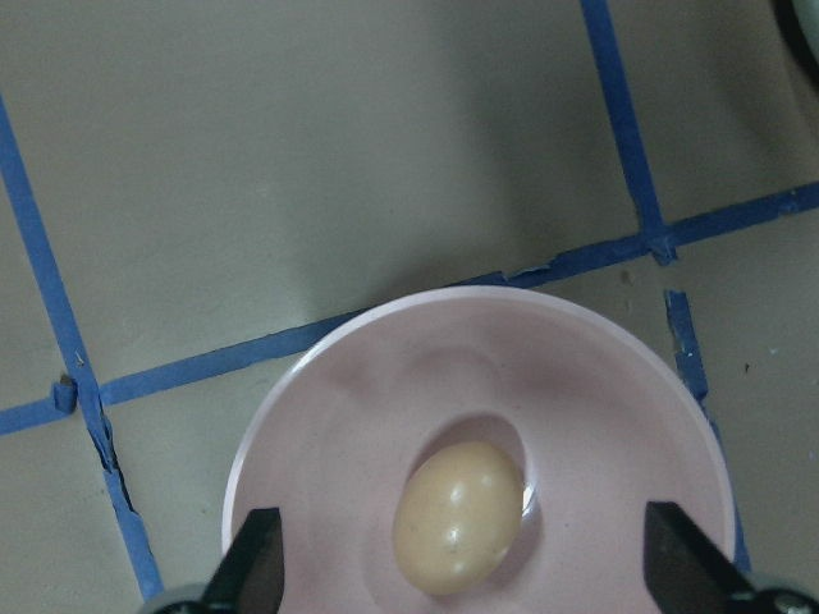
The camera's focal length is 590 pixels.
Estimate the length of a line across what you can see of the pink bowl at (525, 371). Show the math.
Actual span: about 13.8 cm
Edge pixels: (238, 450), (719, 450)
Apparent span = 719 - 238 = 481 px
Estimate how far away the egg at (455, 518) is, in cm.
20.8
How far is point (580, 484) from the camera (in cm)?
22.5
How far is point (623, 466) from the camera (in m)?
0.208
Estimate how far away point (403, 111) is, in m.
0.229
